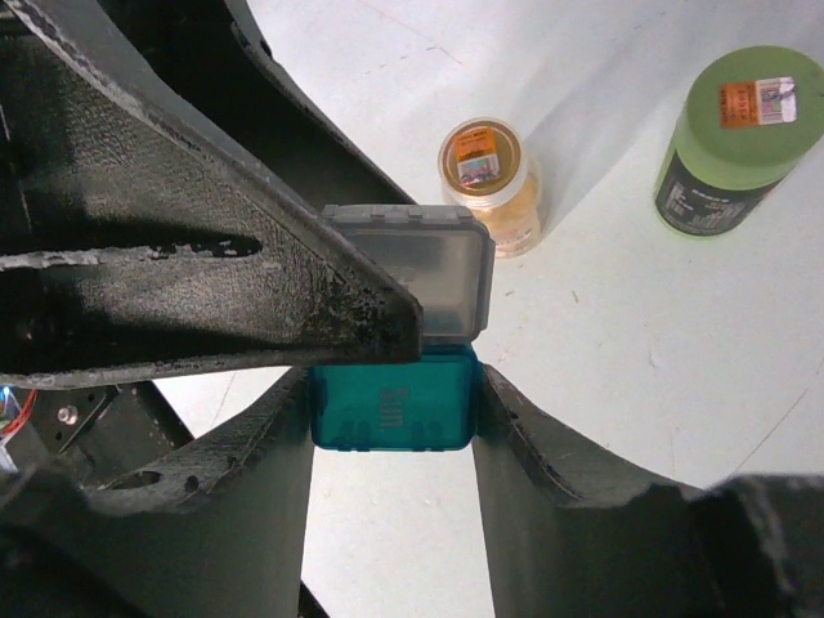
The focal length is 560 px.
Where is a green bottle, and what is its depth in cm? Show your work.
Location: (755, 119)
Edge pixels: (689, 94), (782, 179)
Size in the image = sqrt((782 - 689)**2 + (179 - 94)**2) = 126 px
Actual size ~ 4.9 cm
Distance = focal length * actual size / size in the image = 560 * 4.9 / 126 = 21.8 cm
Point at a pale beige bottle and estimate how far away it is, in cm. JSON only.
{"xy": [489, 170], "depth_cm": 24.7}
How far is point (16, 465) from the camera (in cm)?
42.6
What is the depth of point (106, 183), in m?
0.097
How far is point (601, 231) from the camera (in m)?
0.321
